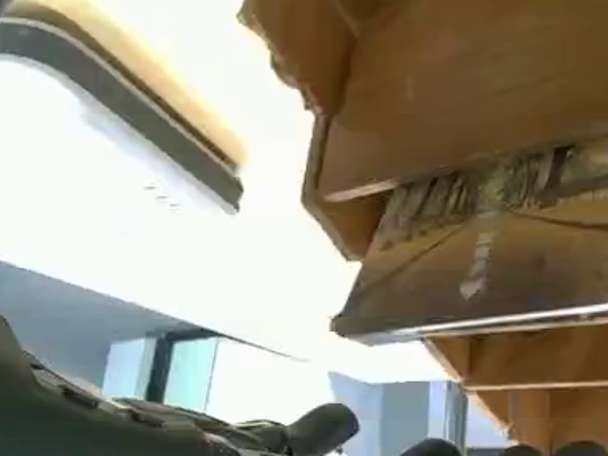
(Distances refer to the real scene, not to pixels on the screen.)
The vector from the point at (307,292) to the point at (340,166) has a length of 34.2 centimeters.
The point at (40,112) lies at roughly 26.6 centimeters from the camera.
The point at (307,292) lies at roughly 49.2 centimeters from the camera.
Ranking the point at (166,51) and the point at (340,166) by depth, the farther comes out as the point at (166,51).
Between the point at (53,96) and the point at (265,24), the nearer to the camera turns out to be the point at (265,24).
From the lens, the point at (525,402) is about 20.6 centimeters away.
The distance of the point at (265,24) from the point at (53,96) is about 12.4 centimeters.
